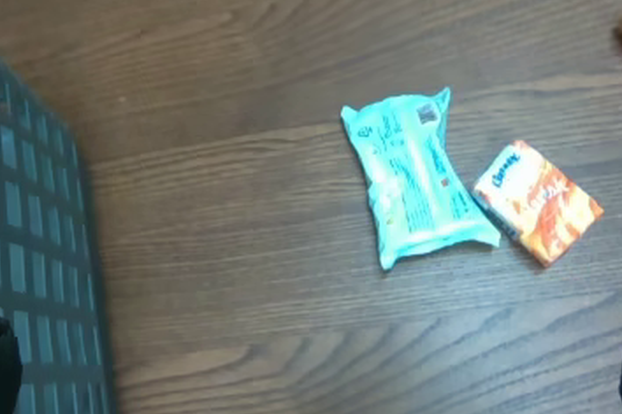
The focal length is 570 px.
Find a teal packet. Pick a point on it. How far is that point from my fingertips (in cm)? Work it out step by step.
Where the fingertips would meet: pixel (305, 350), depth ≈ 9.5 cm
Teal packet: pixel (427, 214), depth ≈ 39.2 cm
Ahead = object depth - fingertip depth = 39.2 - 9.5 = 29.7 cm
Right of the fingertips ≈ 8.1 cm
Down from the fingertips ≈ 1.2 cm
Straight-line distance = √(ahead² + right² + down²) = √(29.7² + 8.1² + 1.2²) = 30.8 cm
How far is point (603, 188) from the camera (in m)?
0.406
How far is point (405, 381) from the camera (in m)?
0.384
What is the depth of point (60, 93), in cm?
50.7
